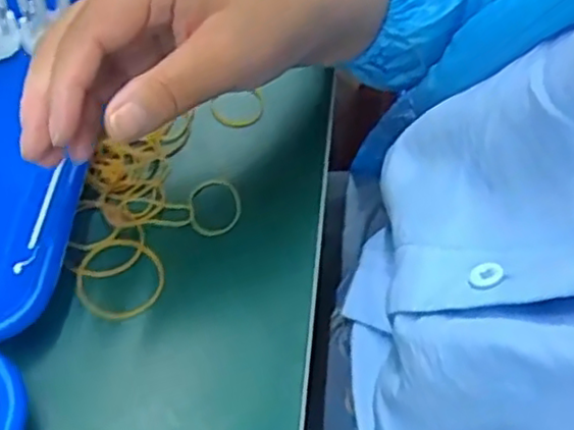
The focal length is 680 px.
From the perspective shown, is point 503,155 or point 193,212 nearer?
point 503,155

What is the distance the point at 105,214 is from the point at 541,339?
23.0cm

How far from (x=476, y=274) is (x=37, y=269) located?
20.2cm

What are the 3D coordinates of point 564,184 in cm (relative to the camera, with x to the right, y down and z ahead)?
(10.0, -1.1, 25.9)

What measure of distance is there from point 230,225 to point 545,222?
162 mm

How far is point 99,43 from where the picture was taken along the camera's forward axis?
0.26 metres

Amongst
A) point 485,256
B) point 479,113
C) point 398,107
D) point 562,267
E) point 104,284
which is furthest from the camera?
point 398,107

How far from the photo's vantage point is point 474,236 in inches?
11.01

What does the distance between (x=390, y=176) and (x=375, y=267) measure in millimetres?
59

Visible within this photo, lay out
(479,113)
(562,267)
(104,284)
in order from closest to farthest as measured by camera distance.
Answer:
(562,267)
(479,113)
(104,284)

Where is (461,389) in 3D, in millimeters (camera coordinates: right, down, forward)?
(58, 59, 237)

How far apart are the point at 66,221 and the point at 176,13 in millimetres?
125

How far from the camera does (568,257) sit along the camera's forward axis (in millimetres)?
244

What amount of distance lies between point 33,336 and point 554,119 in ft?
0.79

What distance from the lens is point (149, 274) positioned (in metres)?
0.35

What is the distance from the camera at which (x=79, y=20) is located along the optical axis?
25.9 centimetres

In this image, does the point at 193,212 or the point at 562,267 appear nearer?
the point at 562,267

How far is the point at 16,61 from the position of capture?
1.367 feet

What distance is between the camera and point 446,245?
0.934ft

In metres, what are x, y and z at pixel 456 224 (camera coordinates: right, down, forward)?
(0.069, 0.004, 0.290)

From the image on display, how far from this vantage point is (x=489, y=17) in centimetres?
31.0

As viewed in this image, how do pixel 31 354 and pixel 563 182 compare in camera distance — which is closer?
pixel 563 182

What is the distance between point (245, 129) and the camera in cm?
40.2
